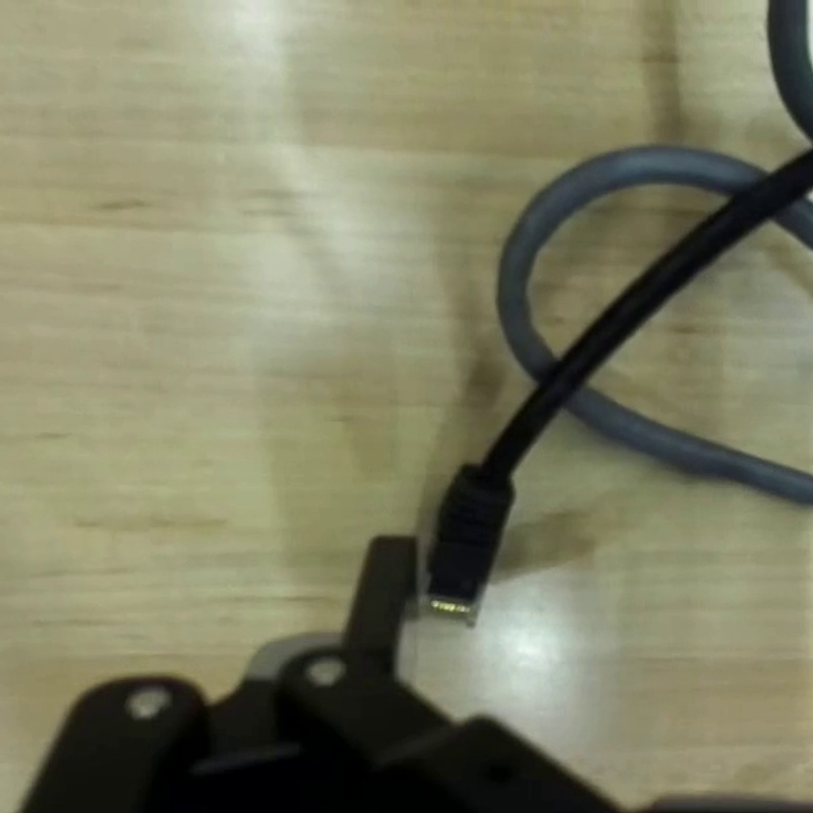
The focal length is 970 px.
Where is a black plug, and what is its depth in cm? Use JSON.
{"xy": [467, 532], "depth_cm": 17.5}
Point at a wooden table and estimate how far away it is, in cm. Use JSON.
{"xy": [61, 330], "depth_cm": 17.1}
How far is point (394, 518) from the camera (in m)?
0.187
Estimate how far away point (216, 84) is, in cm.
15.9
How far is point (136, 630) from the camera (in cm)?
19.1
